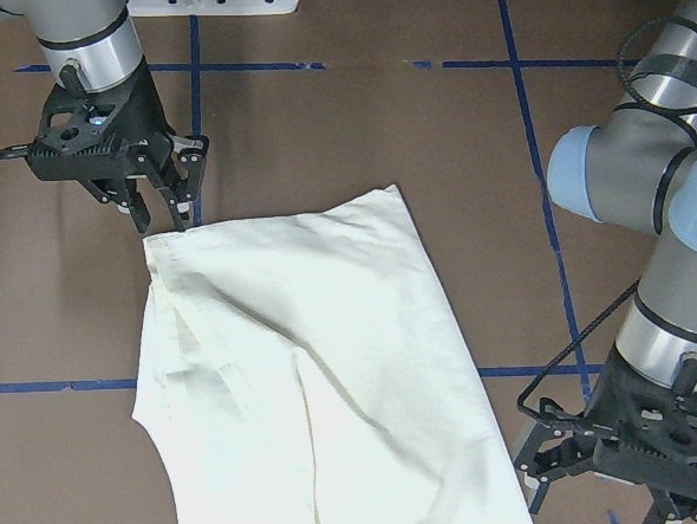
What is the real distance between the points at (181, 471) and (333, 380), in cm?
17.6
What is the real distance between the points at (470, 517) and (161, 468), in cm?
29.7
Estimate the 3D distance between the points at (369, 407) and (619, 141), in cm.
33.7
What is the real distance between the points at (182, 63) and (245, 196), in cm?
20.6
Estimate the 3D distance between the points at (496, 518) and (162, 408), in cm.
33.8
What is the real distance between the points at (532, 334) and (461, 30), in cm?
41.3
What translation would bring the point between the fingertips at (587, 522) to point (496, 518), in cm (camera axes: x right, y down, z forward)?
-4.9, 2.5, 9.3
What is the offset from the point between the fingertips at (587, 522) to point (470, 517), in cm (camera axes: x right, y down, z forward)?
-7.7, 2.0, 7.9
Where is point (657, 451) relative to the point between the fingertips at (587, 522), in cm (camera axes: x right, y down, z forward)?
-1.8, -9.3, -15.4
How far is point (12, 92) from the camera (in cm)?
96.7
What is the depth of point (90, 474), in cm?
78.9
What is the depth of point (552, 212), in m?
0.932
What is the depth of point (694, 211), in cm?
51.9
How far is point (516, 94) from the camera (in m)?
1.008
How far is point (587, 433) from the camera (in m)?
0.627
